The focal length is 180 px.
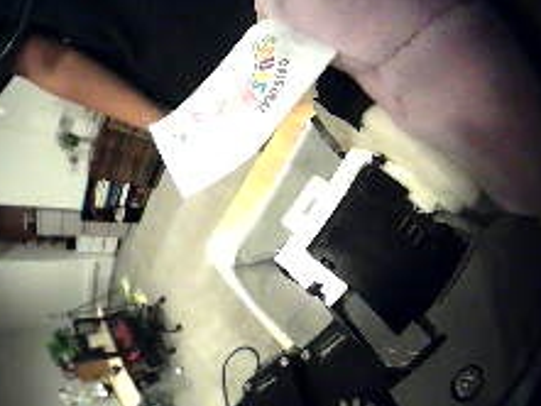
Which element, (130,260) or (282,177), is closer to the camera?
(282,177)

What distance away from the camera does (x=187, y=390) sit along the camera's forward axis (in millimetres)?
1344

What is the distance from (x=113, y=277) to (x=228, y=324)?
2.982m

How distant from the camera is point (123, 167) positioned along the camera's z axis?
1523 millimetres

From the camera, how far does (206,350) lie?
1327mm

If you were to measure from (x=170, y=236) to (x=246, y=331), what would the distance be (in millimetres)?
1265

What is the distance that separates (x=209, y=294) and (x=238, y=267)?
144.1 cm

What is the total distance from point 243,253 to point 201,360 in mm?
1940

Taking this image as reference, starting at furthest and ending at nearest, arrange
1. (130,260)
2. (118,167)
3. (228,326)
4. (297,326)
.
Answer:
(130,260) → (118,167) → (228,326) → (297,326)

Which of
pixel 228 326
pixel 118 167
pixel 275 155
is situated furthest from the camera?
pixel 118 167

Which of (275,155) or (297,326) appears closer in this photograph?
(297,326)

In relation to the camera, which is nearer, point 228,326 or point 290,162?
point 290,162

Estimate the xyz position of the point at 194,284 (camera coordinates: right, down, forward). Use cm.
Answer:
(-69.4, 76.8, 151.2)

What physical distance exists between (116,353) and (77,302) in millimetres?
2627

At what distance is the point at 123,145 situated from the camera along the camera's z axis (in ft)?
4.673

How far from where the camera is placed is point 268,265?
0.317 m

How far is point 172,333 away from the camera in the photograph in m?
1.564

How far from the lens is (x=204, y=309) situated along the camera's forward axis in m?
1.418

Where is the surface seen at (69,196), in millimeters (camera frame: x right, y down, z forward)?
(-2227, -157, 1307)

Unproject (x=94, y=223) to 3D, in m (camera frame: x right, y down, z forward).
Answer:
(-2.290, 0.210, 1.712)

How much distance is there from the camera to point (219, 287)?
4.533 feet

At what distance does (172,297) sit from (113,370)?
3.360 ft

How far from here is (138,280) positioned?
6.678ft
